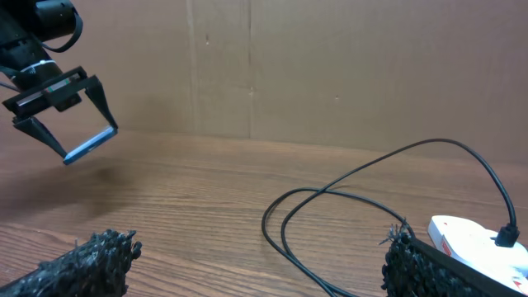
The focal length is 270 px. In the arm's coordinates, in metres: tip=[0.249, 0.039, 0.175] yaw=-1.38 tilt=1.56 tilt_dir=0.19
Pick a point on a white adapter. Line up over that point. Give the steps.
White adapter: at (464, 240)
Where the gripper would land: below the picture
Gap right in the picture ~ 0.218 m
Gap up in the picture ~ 0.143 m
Picture right, in the arm's axes = (cos(yaw), sin(yaw)) = (cos(-1.38), sin(-1.38)) = (0.190, -0.982)
Picture up, in the arm's axes = (-sin(yaw), cos(yaw)) = (0.982, 0.190)
Move = gap right * picture right + gap up * picture up = 0.218 * (0.190, -0.982) + 0.143 * (0.982, 0.190) = (0.182, -0.187) m
Target = tip + move = (0.249, 0.039) + (0.182, -0.187) = (0.431, -0.148) m
Length of the move = sqrt(0.182**2 + (-0.187)**2) = 0.261 m
Already lined up (within 0.02 m)? 0.261 >= 0.02, so no
